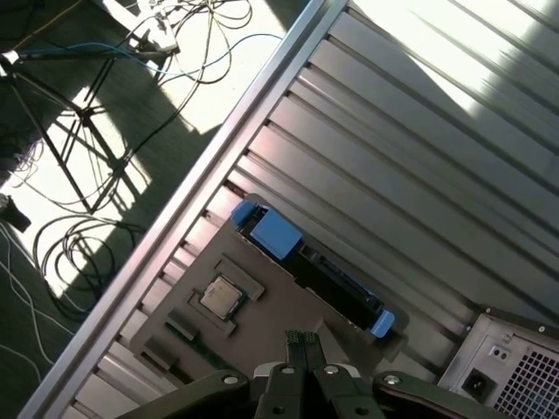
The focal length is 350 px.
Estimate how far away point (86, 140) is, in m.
1.21
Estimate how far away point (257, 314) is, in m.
0.36
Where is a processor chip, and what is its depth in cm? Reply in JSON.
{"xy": [222, 297], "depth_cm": 34.6}
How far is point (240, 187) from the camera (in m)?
0.37
